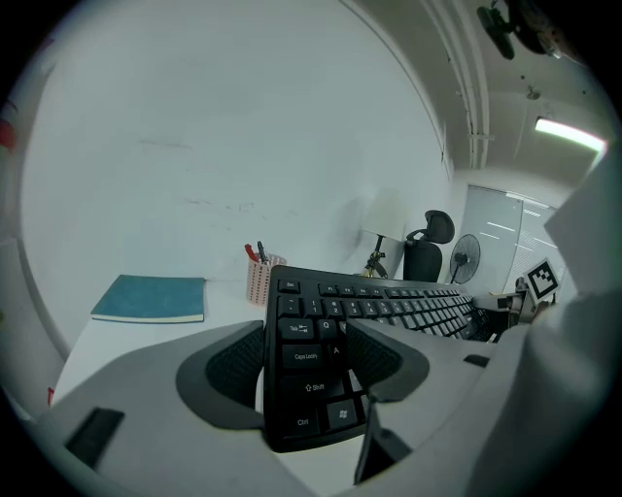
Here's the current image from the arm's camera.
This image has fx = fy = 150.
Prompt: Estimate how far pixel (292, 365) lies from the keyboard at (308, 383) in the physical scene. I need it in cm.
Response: 1.9 centimetres

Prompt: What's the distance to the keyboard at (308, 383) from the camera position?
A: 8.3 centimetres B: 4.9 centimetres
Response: A

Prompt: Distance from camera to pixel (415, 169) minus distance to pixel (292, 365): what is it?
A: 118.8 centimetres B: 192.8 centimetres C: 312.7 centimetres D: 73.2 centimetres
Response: D

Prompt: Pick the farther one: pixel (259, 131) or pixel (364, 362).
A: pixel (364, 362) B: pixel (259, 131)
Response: B

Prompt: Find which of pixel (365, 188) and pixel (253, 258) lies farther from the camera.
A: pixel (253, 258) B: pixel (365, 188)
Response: B

